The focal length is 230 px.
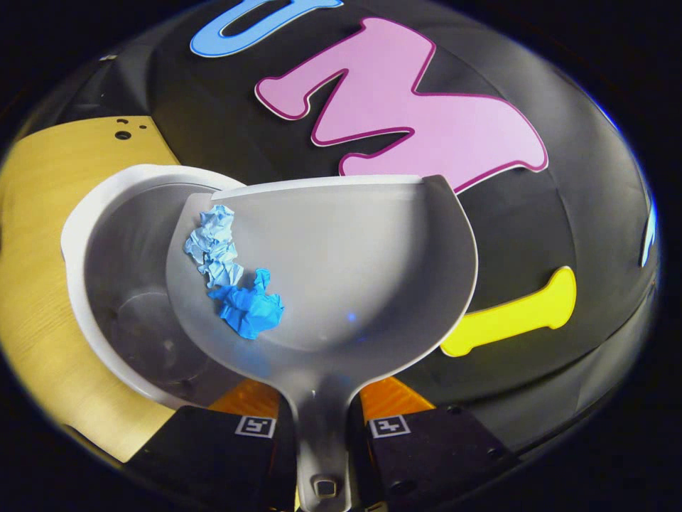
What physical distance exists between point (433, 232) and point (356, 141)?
0.198 metres

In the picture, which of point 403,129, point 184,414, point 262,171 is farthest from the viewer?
point 262,171

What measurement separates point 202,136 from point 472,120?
475 millimetres

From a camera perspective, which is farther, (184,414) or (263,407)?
(263,407)

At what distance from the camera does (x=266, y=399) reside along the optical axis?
0.082m

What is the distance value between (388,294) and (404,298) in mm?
12

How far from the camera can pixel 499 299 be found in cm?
29.7

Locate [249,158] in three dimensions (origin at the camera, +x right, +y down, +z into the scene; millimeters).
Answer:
(-154, -193, 338)

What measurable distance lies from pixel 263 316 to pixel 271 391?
0.195 ft

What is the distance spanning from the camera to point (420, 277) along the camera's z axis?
5.86 inches

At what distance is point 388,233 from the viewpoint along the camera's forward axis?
0.525ft

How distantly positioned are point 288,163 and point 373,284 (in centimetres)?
27.2

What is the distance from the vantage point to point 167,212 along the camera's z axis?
0.162m

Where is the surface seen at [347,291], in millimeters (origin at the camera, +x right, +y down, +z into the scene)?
(4, 28, 152)

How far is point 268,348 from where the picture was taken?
0.130m

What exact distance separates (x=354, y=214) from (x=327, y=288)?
62 millimetres

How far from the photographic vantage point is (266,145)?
31.4 centimetres

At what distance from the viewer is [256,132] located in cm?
30.7

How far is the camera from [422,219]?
0.530ft

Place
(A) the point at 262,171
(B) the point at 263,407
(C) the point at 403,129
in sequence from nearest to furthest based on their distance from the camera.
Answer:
(B) the point at 263,407 < (C) the point at 403,129 < (A) the point at 262,171

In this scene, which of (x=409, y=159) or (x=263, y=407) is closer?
(x=263, y=407)

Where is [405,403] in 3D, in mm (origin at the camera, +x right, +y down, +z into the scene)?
(32, 76, 81)
